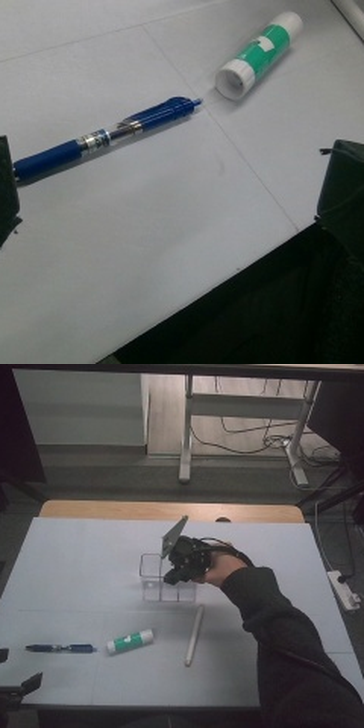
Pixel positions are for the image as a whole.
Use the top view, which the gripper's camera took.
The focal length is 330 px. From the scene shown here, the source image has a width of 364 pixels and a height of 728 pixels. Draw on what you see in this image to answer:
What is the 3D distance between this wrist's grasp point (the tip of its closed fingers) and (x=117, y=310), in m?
0.095

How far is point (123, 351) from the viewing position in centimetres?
16.5

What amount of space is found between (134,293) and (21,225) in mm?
71

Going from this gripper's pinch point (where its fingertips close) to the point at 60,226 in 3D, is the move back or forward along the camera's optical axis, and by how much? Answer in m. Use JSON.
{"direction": "forward", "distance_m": 0.069}

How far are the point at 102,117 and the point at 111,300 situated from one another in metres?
0.117

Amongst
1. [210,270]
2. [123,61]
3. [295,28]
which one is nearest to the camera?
[210,270]

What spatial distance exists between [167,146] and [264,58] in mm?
101

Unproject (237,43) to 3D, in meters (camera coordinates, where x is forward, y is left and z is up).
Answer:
(0.284, -0.046, 0.117)

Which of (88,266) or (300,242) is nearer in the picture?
(88,266)

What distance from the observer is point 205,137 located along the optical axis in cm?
23.1

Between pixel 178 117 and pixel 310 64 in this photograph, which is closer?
pixel 178 117

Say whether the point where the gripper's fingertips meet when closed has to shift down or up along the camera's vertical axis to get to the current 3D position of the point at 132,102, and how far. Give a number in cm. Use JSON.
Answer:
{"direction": "up", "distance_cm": 5.1}

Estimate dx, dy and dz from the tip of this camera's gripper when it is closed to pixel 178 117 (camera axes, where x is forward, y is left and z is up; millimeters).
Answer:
(121, -4, 40)

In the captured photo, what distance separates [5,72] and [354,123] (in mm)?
264

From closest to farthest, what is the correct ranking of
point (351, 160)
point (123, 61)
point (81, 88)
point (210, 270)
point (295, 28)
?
point (351, 160) → point (210, 270) → point (81, 88) → point (123, 61) → point (295, 28)

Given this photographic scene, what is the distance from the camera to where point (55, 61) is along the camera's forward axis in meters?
0.228

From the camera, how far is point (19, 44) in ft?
0.742

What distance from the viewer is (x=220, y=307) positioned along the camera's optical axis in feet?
0.709

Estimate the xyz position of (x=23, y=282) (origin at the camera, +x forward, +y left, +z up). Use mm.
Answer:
(159, 81, -51)

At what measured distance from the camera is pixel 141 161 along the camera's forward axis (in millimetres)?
209

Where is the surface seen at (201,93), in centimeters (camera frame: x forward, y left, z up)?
(24.9, -1.3, 6.6)

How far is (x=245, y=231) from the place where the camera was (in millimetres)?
206

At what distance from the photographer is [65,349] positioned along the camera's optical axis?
0.497 feet

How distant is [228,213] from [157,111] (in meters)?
0.081

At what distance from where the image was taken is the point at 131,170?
0.204 metres

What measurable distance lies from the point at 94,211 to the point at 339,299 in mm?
175

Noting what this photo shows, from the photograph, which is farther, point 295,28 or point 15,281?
point 295,28
